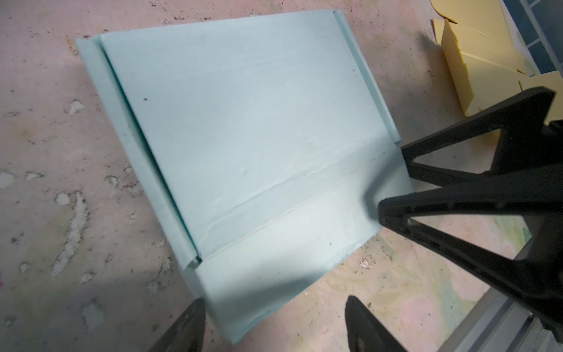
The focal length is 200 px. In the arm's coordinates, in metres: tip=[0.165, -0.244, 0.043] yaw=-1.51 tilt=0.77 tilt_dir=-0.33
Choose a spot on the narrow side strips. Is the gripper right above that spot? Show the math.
Narrow side strips: pixel (103, 91)
Going straight down, the gripper lands at: (270, 305)
Offset right in the image ≈ -0.079 m
Offset up in the image ≈ 0.089 m
Image right, in the arm's axes = (cos(yaw), sin(yaw)) = (cos(-1.51), sin(-1.51)) = (0.061, -0.998)
Image up, in the arm's axes = (-sin(yaw), cos(yaw)) = (0.998, 0.061)
Move = offset right × image right + offset up × image up = -0.079 × (0.061, -0.998) + 0.089 × (0.998, 0.061) = (0.084, 0.084) m
New position = tip + move = (0.165, -0.244) + (0.084, 0.084) = (0.249, -0.160) m
Length of the move = √(0.084² + 0.084²) = 0.119 m
Lined up (within 0.02 m)? 0.119 ≥ 0.02, so no
